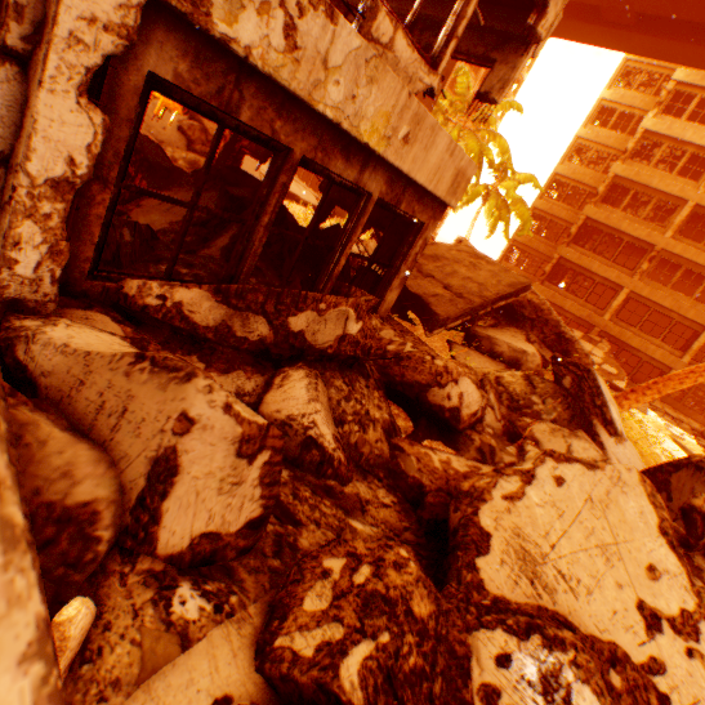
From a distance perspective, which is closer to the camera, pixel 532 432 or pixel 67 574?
pixel 67 574

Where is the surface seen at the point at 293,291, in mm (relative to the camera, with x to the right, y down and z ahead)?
(-525, -545, 3631)

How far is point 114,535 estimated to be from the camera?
87.8 inches

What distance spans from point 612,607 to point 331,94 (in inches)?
171

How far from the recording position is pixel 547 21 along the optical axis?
5.22 metres

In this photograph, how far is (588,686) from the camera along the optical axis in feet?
7.40

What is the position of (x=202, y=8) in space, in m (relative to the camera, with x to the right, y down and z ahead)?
(-0.93, -2.14, 2.47)

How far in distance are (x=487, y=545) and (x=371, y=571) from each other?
86 cm

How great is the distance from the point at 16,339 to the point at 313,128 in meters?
2.87

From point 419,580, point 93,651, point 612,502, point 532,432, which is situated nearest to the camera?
point 93,651

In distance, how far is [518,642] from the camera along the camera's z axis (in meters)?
2.38

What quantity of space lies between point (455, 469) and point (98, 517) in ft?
9.82

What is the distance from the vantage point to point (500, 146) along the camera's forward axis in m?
24.6

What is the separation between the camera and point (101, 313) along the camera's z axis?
10.2 feet

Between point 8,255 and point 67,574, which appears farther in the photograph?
point 8,255

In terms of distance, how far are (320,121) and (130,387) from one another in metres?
2.91

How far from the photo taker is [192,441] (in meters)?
2.19

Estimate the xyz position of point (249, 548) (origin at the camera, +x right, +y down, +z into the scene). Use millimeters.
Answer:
(-650, 1228, 2658)

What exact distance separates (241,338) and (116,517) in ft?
5.99

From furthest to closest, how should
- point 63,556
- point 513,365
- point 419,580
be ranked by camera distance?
1. point 513,365
2. point 419,580
3. point 63,556

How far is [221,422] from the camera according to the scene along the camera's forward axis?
2.23 m

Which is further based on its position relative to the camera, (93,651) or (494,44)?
(494,44)

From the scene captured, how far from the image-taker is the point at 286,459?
3.51 meters
